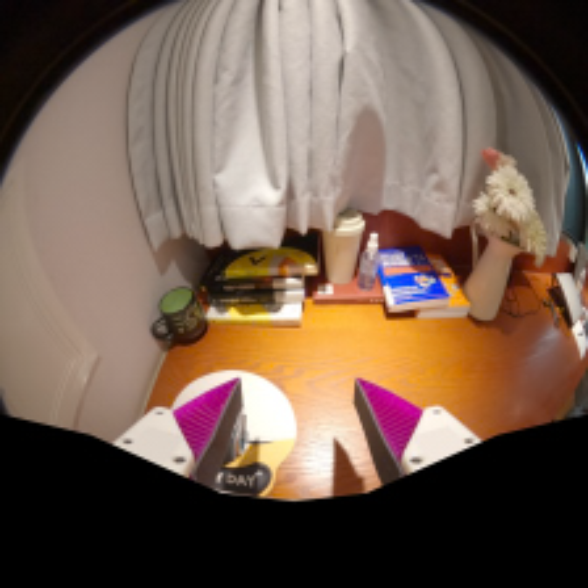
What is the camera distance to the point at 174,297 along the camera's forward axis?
431mm

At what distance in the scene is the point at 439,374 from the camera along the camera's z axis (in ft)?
1.159

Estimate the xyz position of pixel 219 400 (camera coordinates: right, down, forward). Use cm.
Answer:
(-4.4, 6.3, 11.9)

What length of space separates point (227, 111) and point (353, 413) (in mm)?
514

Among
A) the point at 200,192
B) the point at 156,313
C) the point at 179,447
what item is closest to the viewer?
the point at 179,447

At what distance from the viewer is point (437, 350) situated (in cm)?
39.4

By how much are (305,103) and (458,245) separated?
0.577 metres

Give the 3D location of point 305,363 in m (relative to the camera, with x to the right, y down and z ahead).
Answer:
(0.021, 0.130, 0.412)

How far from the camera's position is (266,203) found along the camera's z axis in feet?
1.041

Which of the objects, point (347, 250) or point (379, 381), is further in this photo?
point (347, 250)

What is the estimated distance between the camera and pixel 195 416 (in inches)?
3.92

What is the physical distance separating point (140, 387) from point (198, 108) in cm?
49.8

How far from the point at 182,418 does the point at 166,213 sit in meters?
0.431

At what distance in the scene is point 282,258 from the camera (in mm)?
510

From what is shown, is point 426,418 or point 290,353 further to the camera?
point 290,353

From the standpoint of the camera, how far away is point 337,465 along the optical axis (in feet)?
0.866

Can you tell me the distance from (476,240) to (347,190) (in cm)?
36.7

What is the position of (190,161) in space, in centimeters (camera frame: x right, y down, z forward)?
(-16.4, -20.7, 28.9)

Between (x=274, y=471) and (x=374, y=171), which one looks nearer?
(x=274, y=471)

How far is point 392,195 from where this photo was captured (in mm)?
474

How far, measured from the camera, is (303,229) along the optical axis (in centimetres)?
38.2

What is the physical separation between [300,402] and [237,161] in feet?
1.309

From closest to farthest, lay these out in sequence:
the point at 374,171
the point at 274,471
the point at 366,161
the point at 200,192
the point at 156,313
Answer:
the point at 274,471, the point at 200,192, the point at 366,161, the point at 374,171, the point at 156,313
